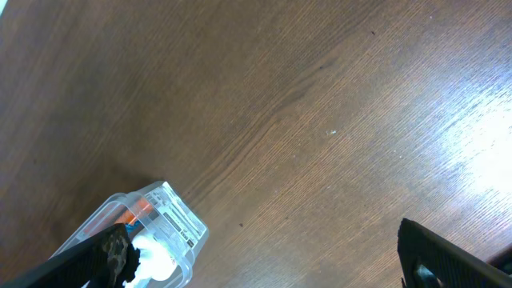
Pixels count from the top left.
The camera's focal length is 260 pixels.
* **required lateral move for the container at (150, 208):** left
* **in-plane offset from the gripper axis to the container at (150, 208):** left by 130 mm and down by 136 mm
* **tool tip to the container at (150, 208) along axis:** 186 mm
